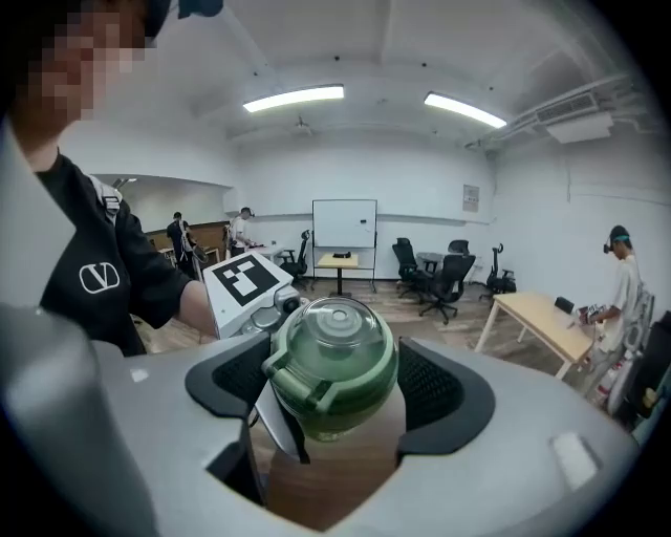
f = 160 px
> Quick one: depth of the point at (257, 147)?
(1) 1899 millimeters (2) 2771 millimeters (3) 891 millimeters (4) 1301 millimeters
(2)
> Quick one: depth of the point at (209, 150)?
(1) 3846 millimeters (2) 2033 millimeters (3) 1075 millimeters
(2)
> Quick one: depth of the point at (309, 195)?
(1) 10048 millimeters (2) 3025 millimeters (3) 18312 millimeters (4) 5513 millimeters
(2)
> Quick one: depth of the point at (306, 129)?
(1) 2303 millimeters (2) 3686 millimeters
(1)
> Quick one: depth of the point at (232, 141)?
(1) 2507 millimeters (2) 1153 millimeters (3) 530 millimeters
(1)
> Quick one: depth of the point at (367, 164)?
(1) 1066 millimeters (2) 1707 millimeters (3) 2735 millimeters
(3)
